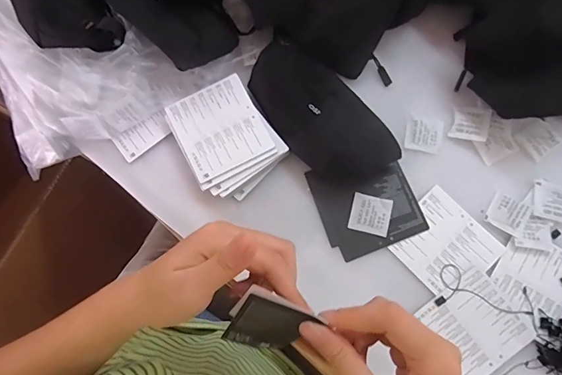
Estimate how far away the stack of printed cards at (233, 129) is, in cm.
44.4
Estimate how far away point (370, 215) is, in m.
0.426
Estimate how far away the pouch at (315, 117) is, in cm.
44.5
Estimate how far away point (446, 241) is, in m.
0.428
